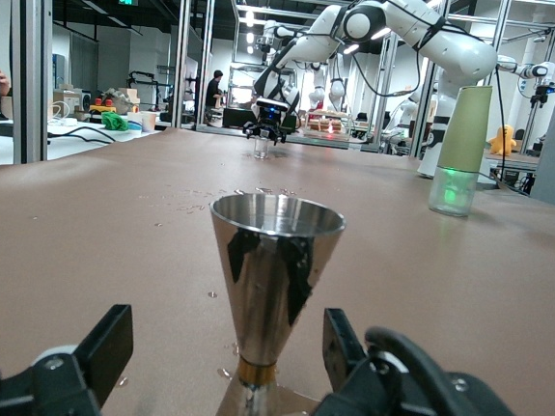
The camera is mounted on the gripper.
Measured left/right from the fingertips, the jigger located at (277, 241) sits 0.018 metres to the right.
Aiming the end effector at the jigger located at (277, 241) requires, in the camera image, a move up.
